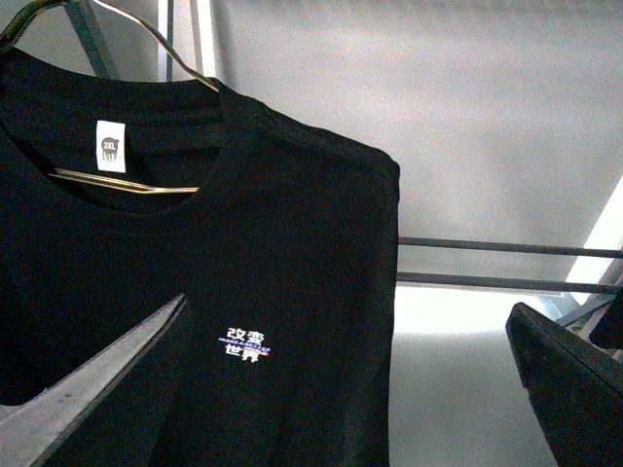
1. The distance from the gripper fingertips to the T-shirt located at (279,252) is what, in centimeters? Reply in plain English.
The separation between the fingertips and the T-shirt located at (279,252) measures 19.1 centimetres.
